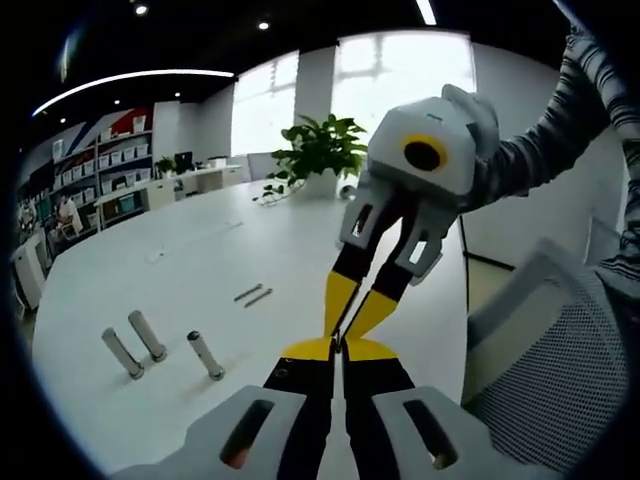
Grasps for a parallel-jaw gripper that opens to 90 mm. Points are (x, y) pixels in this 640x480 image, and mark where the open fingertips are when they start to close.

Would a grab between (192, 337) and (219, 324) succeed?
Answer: No

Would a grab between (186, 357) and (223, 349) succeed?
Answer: Yes

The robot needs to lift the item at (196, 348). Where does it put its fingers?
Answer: [[190, 363], [219, 348]]

